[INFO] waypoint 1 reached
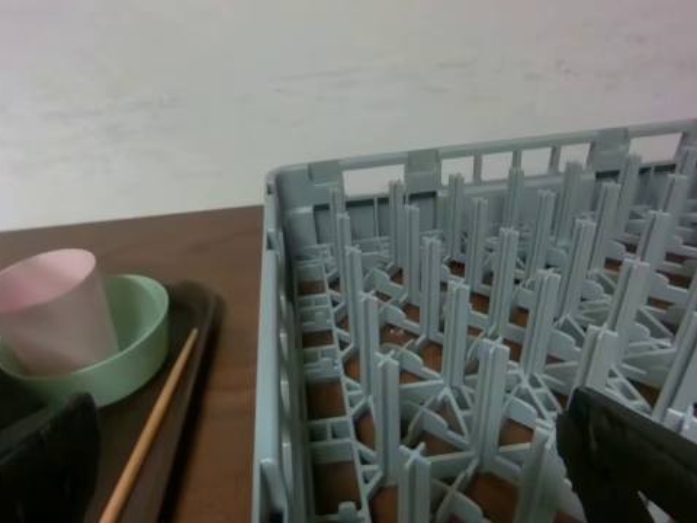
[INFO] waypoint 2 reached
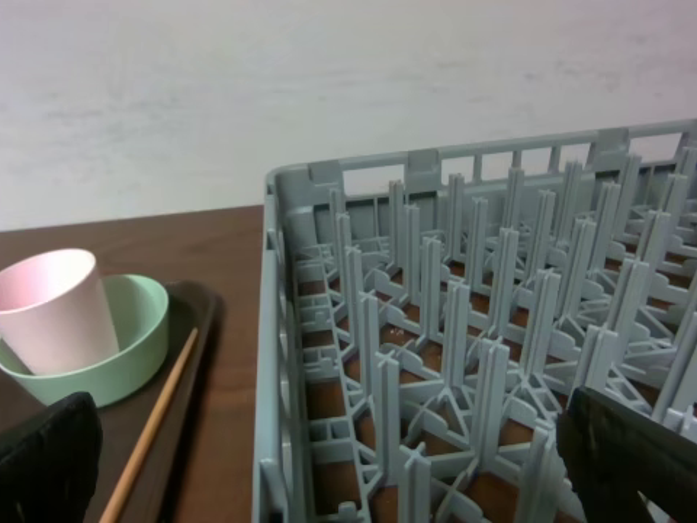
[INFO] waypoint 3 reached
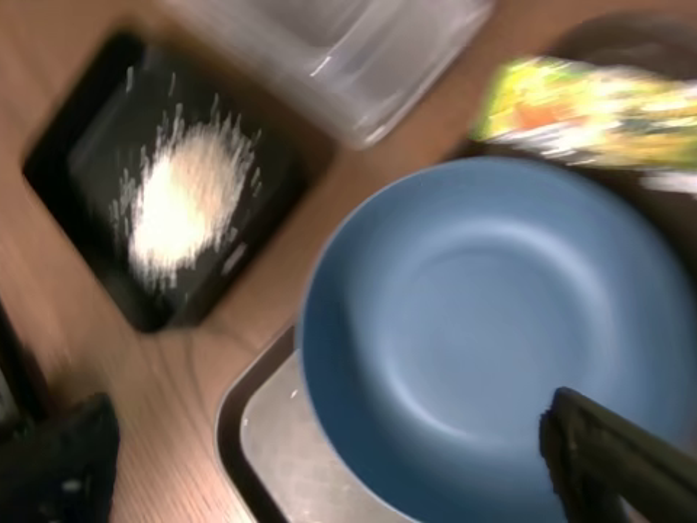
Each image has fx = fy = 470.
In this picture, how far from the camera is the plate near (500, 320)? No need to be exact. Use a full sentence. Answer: The camera is separated from the plate near (500, 320) by 30 cm.
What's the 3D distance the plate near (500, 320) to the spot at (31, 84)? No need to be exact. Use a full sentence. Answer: A string stretched from the plate near (500, 320) to the spot at (31, 84) would measure 58 cm.
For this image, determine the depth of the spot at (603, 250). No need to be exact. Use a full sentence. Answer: The camera is separated from the spot at (603, 250) by 27 cm.
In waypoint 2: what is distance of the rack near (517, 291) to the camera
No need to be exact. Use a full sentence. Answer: The rack near (517, 291) has a depth from the camera of 37 cm.
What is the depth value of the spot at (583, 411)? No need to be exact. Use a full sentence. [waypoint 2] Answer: In camera coordinates, the spot at (583, 411) has a depth of 9 cm.
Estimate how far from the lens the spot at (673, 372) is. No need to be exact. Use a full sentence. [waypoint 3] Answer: The spot at (673, 372) is at a depth of 26 cm.
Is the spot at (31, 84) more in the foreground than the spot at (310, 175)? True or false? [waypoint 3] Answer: false
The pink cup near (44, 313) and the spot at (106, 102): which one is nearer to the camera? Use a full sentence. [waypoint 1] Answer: Looking at the pink cup near (44, 313) and the spot at (106, 102), the camera sits closer to the pink cup near (44, 313).
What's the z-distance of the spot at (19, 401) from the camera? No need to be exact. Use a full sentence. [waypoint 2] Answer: The z-distance from the camera to the spot at (19, 401) is 33 cm.
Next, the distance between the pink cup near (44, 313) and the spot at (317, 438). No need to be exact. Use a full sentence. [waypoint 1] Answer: Measured point to point, the pink cup near (44, 313) and the spot at (317, 438) are 18 cm apart.
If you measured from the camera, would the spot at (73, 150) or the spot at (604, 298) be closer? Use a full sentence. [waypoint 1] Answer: When the spot at (73, 150) and the spot at (604, 298) are compared by distance to the camera, the closer is the spot at (604, 298).
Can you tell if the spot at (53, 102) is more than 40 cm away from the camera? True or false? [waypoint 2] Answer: true
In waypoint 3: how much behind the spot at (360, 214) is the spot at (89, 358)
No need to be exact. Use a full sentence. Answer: The spot at (89, 358) is farther from the camera than the spot at (360, 214) by 12 cm.
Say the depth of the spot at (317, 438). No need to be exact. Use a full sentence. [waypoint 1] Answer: The spot at (317, 438) appears at a camera distance of 28 cm.
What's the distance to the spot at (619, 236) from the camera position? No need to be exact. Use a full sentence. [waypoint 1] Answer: Measured from the camera, the spot at (619, 236) is 44 cm away.
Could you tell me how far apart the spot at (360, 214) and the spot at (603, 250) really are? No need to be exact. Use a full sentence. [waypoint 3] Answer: The real-world distance between the spot at (360, 214) and the spot at (603, 250) is approximately 14 cm.
